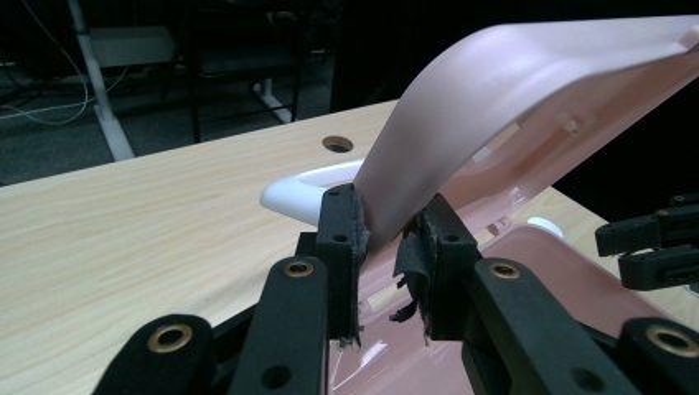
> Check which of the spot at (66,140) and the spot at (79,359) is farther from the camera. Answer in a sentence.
From the camera's viewpoint, the farther of the spot at (66,140) and the spot at (79,359) is the spot at (66,140).
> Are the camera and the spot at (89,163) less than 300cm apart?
Yes
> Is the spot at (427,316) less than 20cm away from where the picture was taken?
Yes
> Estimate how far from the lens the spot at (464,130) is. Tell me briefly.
Measured from the camera, the spot at (464,130) is 7.6cm away.
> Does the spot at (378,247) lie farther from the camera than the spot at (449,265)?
Yes
